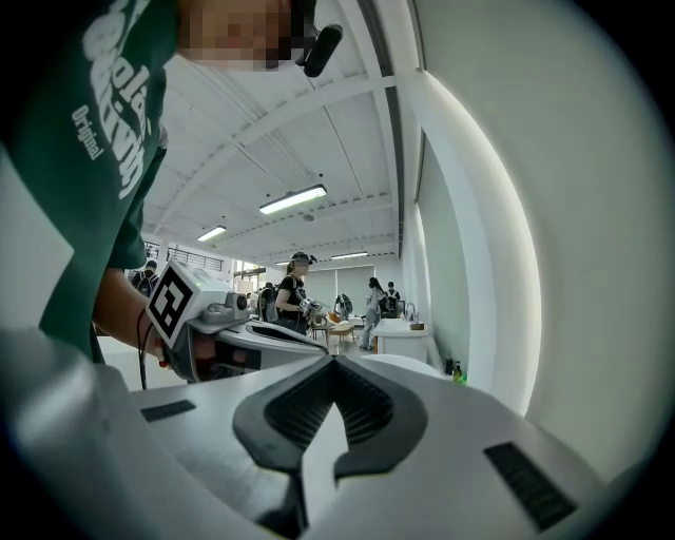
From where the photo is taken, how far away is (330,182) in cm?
246.2

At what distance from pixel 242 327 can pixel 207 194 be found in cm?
347.8

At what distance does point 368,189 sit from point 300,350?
3018 millimetres

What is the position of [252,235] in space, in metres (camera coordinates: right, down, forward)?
(-2.237, -0.953, 3.891)

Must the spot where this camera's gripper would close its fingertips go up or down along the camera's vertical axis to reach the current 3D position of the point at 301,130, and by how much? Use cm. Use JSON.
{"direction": "up", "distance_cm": 170.8}

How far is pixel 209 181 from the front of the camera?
202.2cm

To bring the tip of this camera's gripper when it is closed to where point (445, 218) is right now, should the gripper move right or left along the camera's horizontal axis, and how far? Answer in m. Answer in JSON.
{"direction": "right", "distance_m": 0.975}

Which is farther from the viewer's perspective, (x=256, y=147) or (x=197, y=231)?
(x=197, y=231)

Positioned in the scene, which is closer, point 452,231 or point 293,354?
point 293,354

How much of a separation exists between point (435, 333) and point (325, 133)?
110.28 inches

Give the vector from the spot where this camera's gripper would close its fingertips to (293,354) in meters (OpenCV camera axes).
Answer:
(-0.030, 0.018, 0.019)

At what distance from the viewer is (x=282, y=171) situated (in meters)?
2.120

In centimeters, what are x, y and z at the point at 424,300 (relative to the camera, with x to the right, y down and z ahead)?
(124.7, 40.6, 210.3)

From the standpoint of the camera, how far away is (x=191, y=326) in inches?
4.08

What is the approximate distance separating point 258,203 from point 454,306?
3.461m

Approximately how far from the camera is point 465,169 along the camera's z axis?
0.460 metres

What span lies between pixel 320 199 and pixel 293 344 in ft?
10.367

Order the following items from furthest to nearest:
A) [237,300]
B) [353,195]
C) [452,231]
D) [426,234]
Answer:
[353,195]
[426,234]
[452,231]
[237,300]

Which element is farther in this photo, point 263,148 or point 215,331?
point 263,148

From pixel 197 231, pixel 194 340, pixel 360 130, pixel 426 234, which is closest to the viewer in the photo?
pixel 194 340

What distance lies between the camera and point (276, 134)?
4.905 feet

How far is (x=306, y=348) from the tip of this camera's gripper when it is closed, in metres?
0.041

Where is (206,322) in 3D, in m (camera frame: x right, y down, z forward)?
(-0.121, 0.047, 0.119)

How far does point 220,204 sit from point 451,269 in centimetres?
386.0

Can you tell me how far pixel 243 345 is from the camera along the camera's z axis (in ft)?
0.389

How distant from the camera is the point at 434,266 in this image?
1.794 m

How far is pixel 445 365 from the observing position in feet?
3.557
